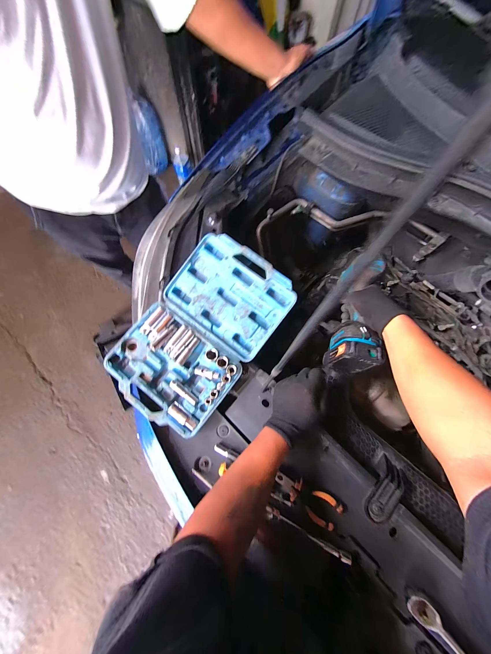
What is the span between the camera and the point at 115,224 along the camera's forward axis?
2.392 ft

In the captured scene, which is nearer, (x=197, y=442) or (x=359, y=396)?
(x=197, y=442)

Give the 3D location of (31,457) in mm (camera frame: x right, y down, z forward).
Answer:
(-1133, 690, 1179)

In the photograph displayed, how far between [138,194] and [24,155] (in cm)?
27.5

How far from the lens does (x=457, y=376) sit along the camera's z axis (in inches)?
10.72

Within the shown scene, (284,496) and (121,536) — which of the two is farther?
(121,536)

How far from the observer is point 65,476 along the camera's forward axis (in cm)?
108.4

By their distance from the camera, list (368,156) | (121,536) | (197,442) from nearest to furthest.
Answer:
1. (197,442)
2. (368,156)
3. (121,536)

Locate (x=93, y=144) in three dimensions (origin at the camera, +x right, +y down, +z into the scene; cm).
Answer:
(-36.5, -43.7, 53.3)

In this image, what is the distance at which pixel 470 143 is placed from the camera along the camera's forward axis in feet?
1.556

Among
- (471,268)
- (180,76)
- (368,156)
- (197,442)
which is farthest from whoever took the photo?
(180,76)

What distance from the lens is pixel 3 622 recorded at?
91.3 cm

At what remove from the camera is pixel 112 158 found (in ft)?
1.919

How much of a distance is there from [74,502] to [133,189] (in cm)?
140.4

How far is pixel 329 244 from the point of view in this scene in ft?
2.659

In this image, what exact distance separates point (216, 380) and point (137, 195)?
0.682 m

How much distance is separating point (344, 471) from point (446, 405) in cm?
25.0

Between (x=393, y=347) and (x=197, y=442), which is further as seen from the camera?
(x=197, y=442)

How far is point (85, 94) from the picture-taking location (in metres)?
0.474

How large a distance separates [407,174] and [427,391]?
20.37 inches

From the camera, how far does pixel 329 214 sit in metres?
0.691

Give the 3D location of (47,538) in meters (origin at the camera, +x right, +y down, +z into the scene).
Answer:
(-0.905, 0.972, 1.018)

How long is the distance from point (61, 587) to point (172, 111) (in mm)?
2605
